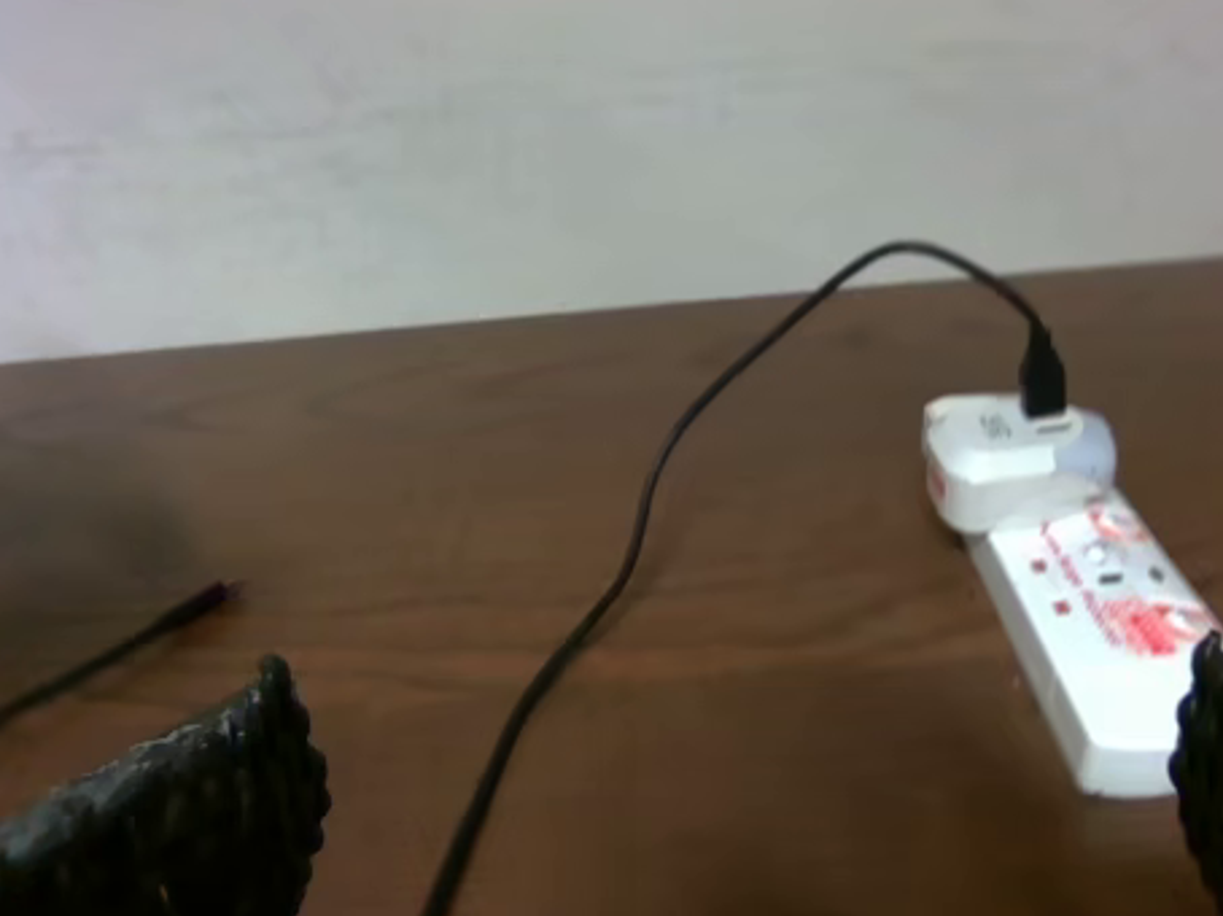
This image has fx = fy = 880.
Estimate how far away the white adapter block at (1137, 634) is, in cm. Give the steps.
Actual size ≈ 6.5 cm
Endpoints: (1033, 684), (1201, 605)
Size in pixels = √((1201 − 1033)² + (684 − 605)²) = 186 px
Distance = focal length × actual size / size in pixels = 880 × 6.5 / 186 = 30.8 cm
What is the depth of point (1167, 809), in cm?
25.9
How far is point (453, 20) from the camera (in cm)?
51.9
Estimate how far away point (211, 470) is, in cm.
47.7
